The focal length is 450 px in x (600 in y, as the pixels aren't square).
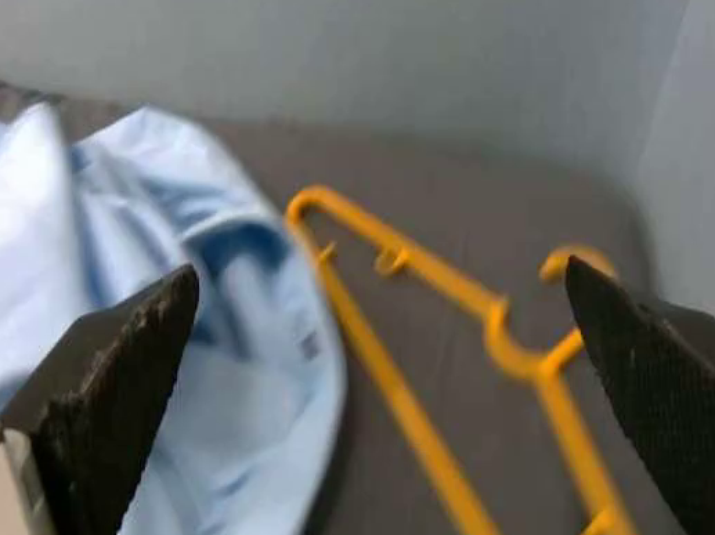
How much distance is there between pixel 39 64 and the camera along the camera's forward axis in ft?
2.372

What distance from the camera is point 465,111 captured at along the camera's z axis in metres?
0.549

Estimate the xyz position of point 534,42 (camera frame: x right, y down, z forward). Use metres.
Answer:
(0.188, -0.179, 0.485)

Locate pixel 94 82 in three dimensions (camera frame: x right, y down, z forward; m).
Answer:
(-0.421, -0.222, 0.708)

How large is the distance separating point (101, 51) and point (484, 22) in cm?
56.0

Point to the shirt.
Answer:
(28,266)

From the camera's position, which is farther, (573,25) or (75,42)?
(75,42)

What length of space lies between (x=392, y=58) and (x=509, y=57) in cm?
13.3

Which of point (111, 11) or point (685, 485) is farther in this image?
point (111, 11)

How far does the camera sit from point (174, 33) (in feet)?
2.035

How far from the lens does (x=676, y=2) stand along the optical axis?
42.4cm

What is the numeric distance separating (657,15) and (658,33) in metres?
0.014

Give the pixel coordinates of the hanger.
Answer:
(459,364)

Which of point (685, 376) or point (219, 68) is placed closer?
point (685, 376)

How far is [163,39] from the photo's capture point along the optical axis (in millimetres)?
631

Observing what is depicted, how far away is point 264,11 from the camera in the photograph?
56.3cm

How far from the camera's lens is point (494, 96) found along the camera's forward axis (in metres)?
0.529

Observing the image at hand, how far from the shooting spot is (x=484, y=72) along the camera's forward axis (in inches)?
20.43

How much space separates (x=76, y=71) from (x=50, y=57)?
0.159 feet
